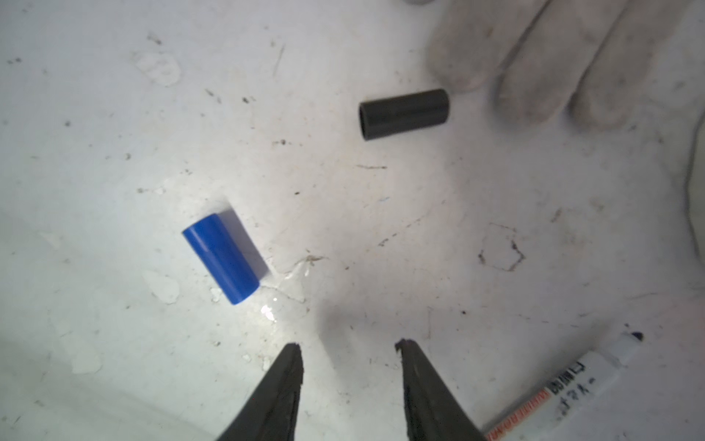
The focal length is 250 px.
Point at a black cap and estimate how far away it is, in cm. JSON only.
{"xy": [403, 114], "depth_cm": 9.4}
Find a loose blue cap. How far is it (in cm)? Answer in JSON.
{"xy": [221, 257], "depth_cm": 9.8}
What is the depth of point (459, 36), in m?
0.098
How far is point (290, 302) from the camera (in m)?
0.112
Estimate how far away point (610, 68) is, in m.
0.104
